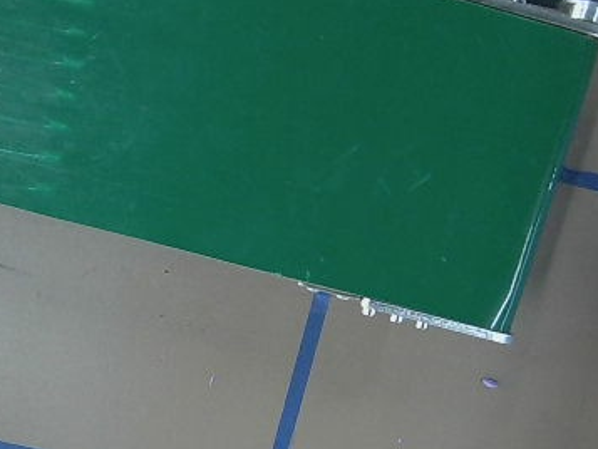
> What's the depth of the point at 280,126 in this frame (meters)?
0.38 meters or so.
> Give a pixel on the belt, and its distance along the optical axis in meters.
139,87, 0.37 meters
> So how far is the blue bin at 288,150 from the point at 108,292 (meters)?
This photo doesn't show any blue bin.
